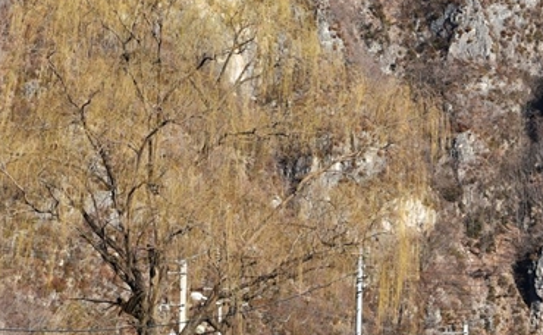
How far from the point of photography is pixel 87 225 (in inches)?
1313

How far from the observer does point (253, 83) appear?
34552mm

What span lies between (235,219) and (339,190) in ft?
10.1

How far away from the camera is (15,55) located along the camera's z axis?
108 ft

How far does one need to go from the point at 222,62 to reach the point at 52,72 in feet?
16.3

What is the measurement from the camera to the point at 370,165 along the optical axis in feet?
117

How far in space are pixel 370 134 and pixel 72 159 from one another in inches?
313

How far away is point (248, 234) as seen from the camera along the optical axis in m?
33.0

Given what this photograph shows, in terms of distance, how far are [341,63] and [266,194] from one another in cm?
474

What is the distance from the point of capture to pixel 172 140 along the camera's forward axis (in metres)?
33.2

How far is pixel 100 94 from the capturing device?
32651 millimetres

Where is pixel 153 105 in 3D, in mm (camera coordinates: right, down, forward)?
(-3077, -1623, 32977)

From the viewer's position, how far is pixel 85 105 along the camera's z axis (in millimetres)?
31802

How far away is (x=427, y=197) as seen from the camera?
115ft

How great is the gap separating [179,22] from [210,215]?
5.46m

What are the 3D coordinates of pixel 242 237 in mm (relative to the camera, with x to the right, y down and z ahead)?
(-748, 1823, 32867)

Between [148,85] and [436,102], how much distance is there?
32.1ft

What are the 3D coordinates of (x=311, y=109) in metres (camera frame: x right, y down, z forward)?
(1.09, -1.56, 33.91)
